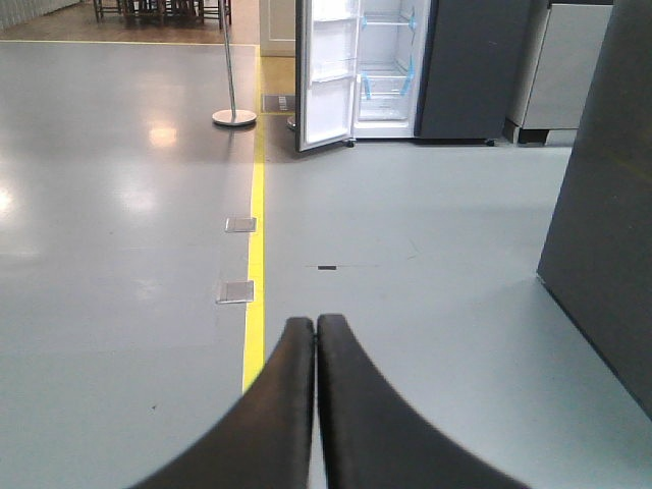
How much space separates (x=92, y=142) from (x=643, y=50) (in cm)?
248.5

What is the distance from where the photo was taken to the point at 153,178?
2.32m

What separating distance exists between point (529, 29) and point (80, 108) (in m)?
2.69

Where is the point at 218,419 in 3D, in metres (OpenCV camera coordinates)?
(-0.218, 0.449, 1.158)

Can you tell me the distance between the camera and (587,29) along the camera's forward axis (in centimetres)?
255.6

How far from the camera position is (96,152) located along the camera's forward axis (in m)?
2.59

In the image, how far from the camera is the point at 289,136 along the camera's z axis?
9.413ft

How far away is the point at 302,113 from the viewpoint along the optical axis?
2.42 metres

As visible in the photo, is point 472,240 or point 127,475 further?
point 472,240

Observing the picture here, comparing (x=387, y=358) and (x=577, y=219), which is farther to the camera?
(x=577, y=219)

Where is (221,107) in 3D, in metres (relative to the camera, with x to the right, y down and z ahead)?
(-0.607, -0.762, 3.314)

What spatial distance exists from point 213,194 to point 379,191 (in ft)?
2.40

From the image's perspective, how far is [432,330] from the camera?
4.729ft

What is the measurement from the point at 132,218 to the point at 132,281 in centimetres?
43.6

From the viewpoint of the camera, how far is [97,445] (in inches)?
43.19

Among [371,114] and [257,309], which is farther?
[371,114]

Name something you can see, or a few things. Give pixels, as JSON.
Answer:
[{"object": "thin silver post", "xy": [229, 61]}]

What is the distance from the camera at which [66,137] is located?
2.77 meters
